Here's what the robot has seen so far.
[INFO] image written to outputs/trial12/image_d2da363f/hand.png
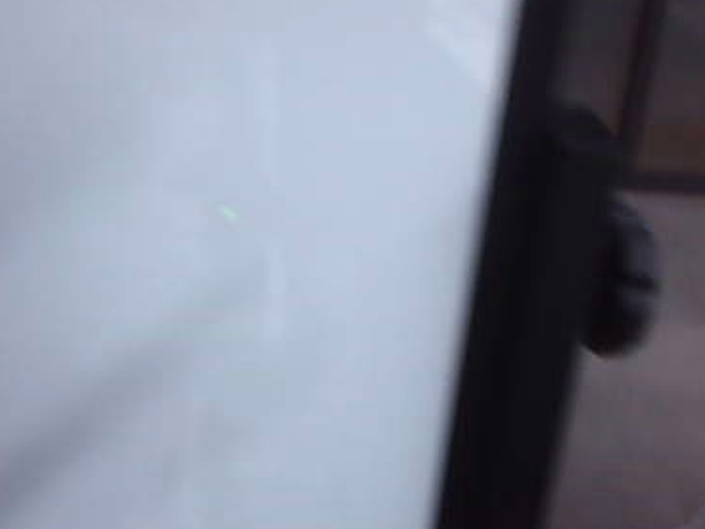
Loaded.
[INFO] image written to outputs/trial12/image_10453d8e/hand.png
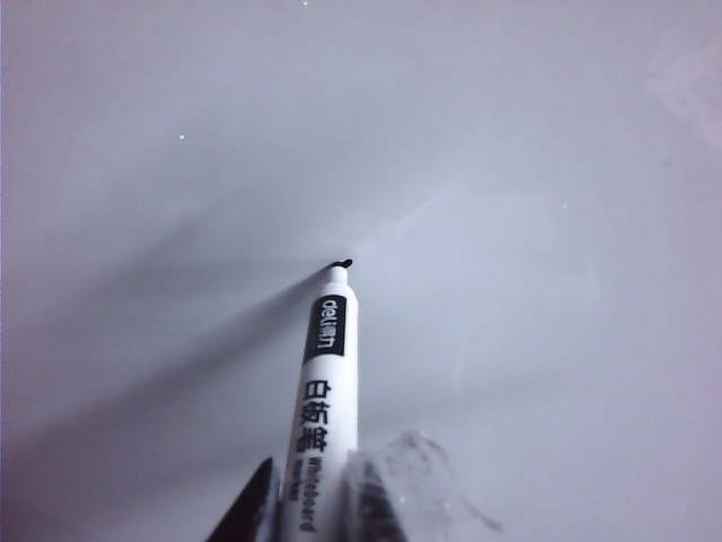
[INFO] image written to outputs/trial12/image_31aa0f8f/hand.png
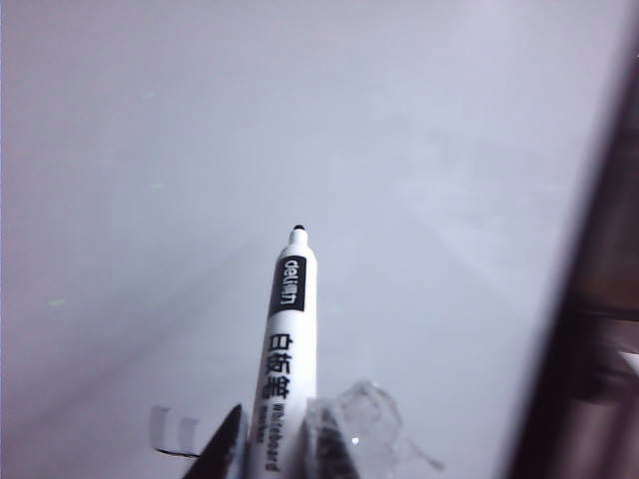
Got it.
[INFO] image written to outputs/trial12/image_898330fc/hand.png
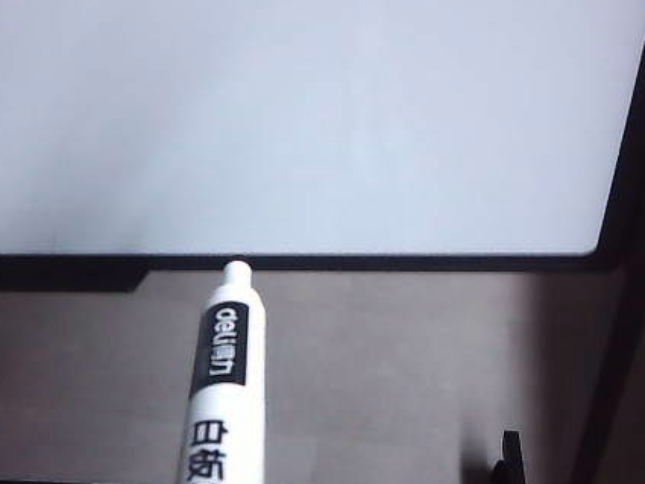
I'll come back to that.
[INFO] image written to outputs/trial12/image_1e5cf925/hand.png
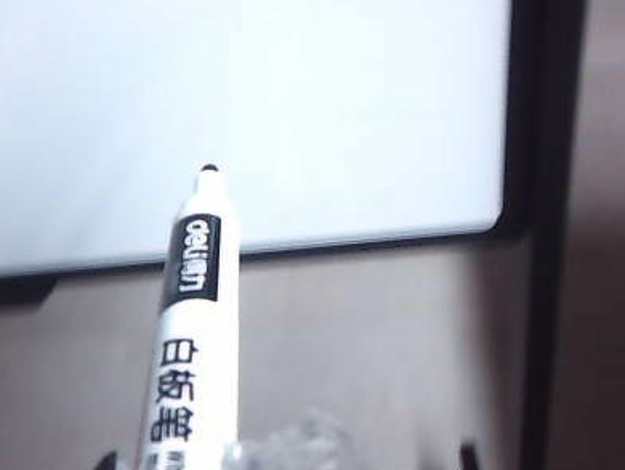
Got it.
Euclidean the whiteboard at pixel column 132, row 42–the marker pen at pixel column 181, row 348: 334 millimeters
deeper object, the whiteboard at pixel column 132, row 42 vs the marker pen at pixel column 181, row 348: the whiteboard
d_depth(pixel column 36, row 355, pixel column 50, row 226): 1046 millimeters
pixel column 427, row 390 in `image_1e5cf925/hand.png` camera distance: 1331 millimeters
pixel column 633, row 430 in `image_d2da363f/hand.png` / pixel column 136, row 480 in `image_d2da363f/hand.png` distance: 1678 millimeters
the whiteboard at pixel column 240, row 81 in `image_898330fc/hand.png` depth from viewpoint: 412 millimeters
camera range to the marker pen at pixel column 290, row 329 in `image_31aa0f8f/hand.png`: 125 millimeters
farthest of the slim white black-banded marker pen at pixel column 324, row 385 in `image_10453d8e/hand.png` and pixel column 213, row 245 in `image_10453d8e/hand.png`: pixel column 213, row 245 in `image_10453d8e/hand.png`
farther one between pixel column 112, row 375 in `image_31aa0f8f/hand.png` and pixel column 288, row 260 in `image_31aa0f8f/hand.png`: pixel column 112, row 375 in `image_31aa0f8f/hand.png`
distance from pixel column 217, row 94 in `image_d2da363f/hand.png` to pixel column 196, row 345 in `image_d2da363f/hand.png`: 89 millimeters
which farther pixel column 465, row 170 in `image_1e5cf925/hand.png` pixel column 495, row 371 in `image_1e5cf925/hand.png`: pixel column 495, row 371 in `image_1e5cf925/hand.png`
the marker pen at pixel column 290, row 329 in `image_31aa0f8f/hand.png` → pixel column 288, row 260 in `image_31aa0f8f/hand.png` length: 34 millimeters
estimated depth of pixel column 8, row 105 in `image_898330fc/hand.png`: 433 millimeters
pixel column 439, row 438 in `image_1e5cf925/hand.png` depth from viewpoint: 1254 millimeters
